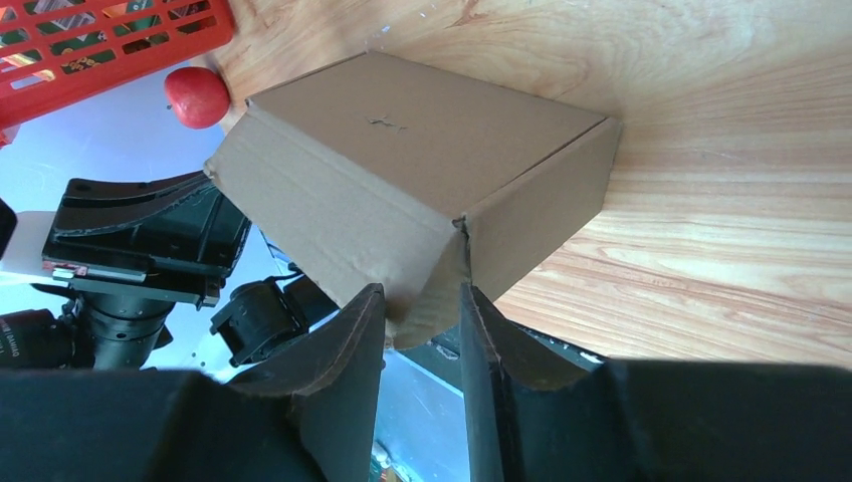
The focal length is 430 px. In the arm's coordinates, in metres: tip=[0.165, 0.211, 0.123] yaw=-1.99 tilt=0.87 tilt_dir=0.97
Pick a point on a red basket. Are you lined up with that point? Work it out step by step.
Red basket: at (83, 45)
Spot straight below the gripper: (592, 171)
Offset right in the image ≈ -0.396 m
Offset up in the image ≈ -0.005 m (measured in the arm's xy plane; from this camera angle, the point appears above the landing spot)
Image right, in the arm's axes = (cos(yaw), sin(yaw)) = (cos(-1.99), sin(-1.99)) = (-0.407, -0.913)
Image up, in the arm's axes = (-sin(yaw), cos(yaw)) = (0.913, -0.407)
Move = offset right × image right + offset up × image up = -0.396 × (-0.407, -0.913) + (-0.005) × (0.913, -0.407) = (0.157, 0.364) m
New position = tip + move = (0.165, 0.211) + (0.157, 0.364) = (0.322, 0.575) m
Distance to move = √(0.157² + 0.364²) = 0.396 m
Lined up (within 0.02 m)? 0.396 ≥ 0.02, so no
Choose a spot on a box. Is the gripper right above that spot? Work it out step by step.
Box: at (418, 176)
Spot straight below the gripper: (592, 171)
Offset right in the image ≈ -0.024 m
Offset up in the image ≈ 0.023 m
Image right, in the arm's axes = (cos(yaw), sin(yaw)) = (cos(-1.99), sin(-1.99)) = (-0.407, -0.913)
Image up, in the arm's axes = (-sin(yaw), cos(yaw)) = (0.913, -0.407)
Move = offset right × image right + offset up × image up = -0.024 × (-0.407, -0.913) + 0.023 × (0.913, -0.407) = (0.031, 0.013) m
New position = tip + move = (0.165, 0.211) + (0.031, 0.013) = (0.196, 0.224) m
Distance to move = √(0.031² + 0.013²) = 0.034 m
Lined up (within 0.02 m)? 0.034 ≥ 0.02, so no
